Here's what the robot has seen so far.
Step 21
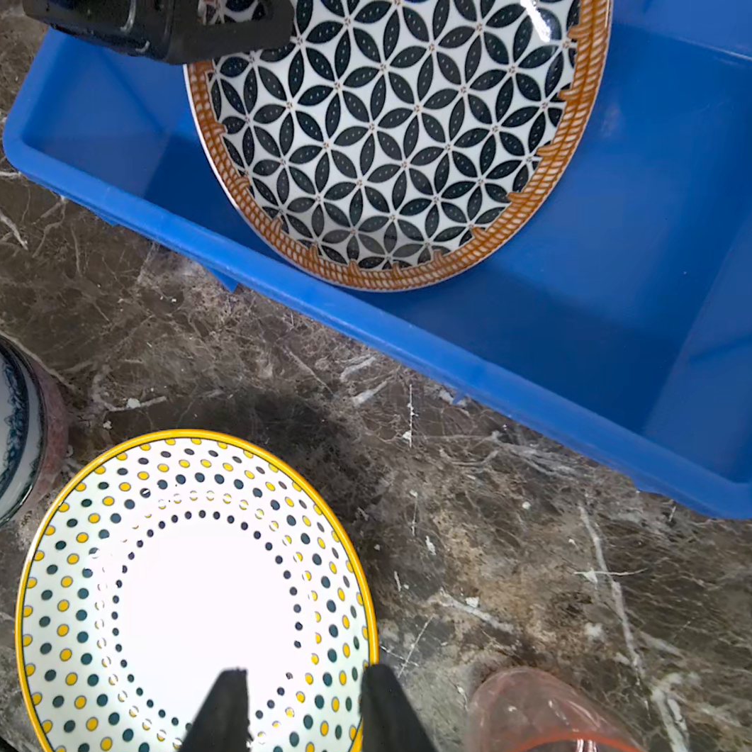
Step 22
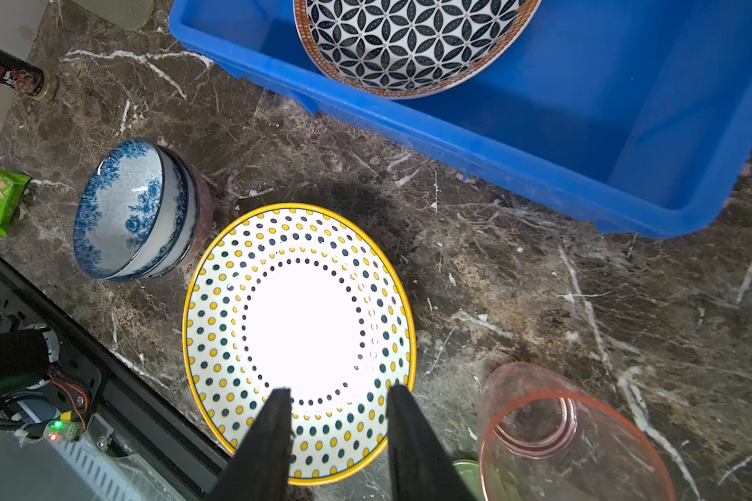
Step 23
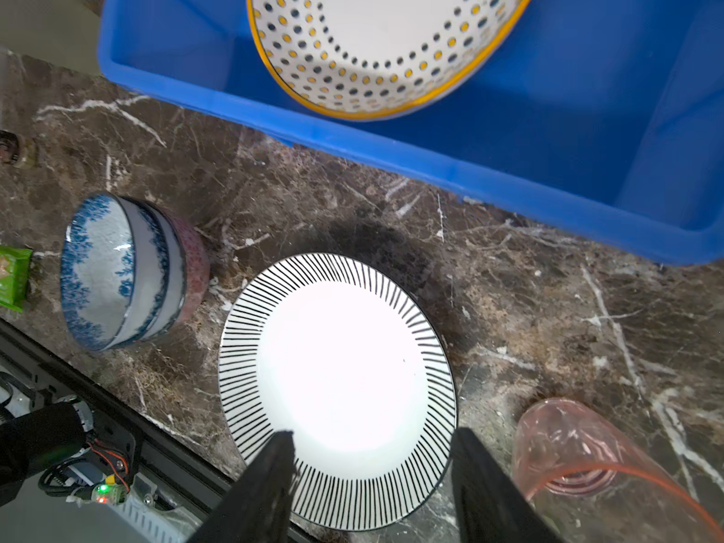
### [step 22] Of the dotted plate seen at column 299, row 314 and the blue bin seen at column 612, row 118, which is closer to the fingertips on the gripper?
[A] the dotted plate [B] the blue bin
A

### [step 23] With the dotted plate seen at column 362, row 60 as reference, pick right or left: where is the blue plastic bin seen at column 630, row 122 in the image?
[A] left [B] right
B

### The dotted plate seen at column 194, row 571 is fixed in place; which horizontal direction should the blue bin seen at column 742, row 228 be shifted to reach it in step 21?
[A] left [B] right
A

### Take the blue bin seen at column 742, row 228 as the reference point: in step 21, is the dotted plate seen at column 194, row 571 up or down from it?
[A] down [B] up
A

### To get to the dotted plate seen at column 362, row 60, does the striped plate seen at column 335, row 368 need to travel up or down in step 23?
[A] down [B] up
B

